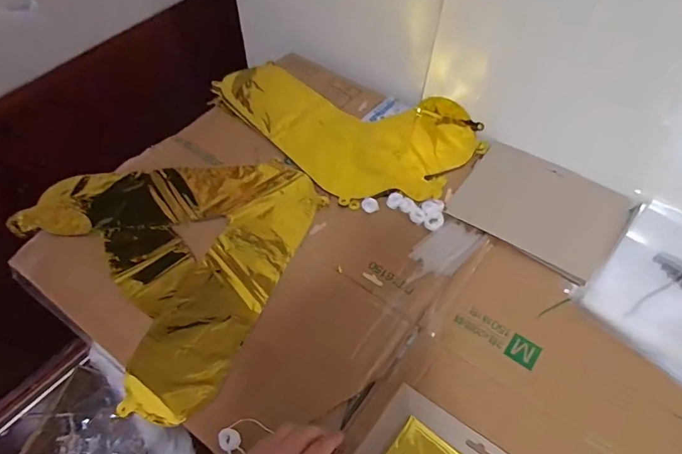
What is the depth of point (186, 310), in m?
0.546
